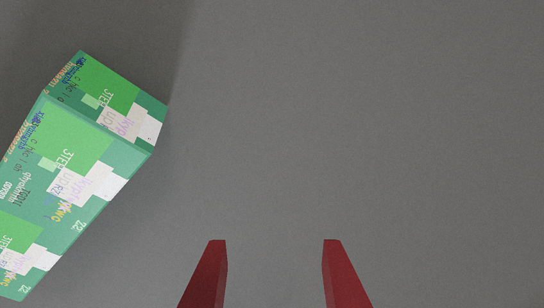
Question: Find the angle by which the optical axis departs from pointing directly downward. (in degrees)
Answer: 39

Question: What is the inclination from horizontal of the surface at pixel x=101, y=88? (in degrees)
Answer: 90

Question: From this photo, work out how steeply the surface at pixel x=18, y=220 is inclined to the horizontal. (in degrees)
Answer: 0

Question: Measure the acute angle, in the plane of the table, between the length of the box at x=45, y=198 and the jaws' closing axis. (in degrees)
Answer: 48

